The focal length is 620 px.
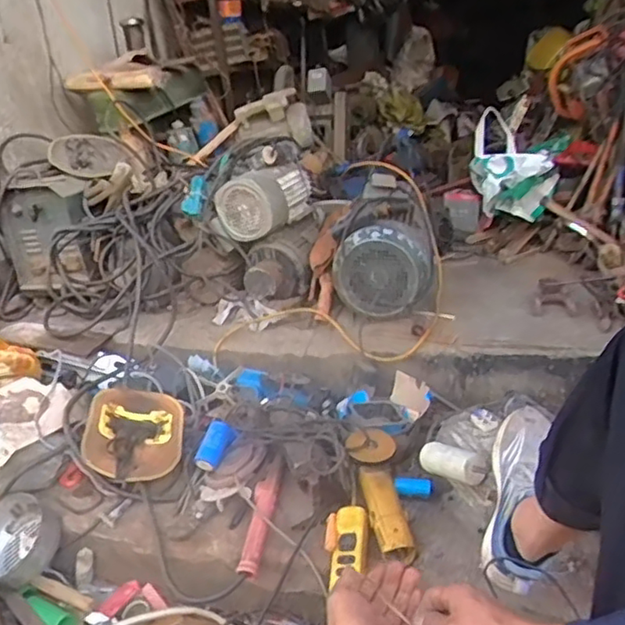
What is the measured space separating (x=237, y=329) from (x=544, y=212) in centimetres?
103.5

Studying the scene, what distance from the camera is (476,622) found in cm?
58.7

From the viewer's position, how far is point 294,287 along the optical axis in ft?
5.887

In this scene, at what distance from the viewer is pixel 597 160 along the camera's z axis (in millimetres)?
1964

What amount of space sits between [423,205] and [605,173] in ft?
2.036

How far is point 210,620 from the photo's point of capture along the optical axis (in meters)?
1.230

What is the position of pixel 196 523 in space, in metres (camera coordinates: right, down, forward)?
(-0.237, 0.431, 1.276)

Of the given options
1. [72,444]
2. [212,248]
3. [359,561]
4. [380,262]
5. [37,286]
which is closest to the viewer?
[359,561]

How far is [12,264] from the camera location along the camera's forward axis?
83.78 inches

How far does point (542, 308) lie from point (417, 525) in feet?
2.215

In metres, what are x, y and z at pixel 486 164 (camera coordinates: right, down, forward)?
(0.560, -0.477, 2.010)

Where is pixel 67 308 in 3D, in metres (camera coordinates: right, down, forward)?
(-0.764, -0.013, 1.944)

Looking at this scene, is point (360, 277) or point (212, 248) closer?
point (360, 277)

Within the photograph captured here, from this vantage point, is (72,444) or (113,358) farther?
(113,358)

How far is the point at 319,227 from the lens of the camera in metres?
1.867

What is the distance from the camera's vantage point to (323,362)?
64.33 inches

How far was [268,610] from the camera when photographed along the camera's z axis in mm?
1229

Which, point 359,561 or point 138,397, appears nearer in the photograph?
point 359,561

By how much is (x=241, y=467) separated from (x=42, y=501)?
461 mm

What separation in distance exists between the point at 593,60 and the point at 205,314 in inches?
58.27

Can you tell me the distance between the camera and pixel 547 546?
2.886 feet

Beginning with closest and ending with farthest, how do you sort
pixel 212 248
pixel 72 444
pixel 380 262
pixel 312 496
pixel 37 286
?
pixel 312 496 < pixel 72 444 < pixel 380 262 < pixel 212 248 < pixel 37 286

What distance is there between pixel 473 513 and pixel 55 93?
214.9 centimetres
